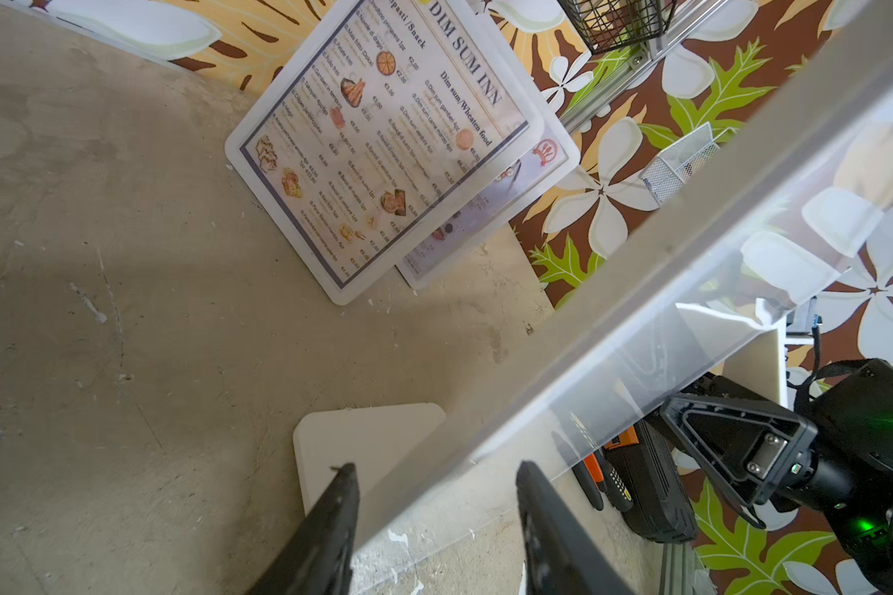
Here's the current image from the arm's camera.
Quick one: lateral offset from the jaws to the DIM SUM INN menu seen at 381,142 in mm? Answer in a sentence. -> To line the gripper up with the DIM SUM INN menu seen at 381,142, it needs to move 49 mm left.
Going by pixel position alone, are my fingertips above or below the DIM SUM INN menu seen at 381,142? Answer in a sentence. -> In the picture, the fingertips are below the DIM SUM INN menu seen at 381,142.
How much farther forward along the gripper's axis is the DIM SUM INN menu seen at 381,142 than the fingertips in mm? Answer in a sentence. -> Moving straight along its axis, the tool tip reaches the level of the DIM SUM INN menu seen at 381,142 after 222 mm.
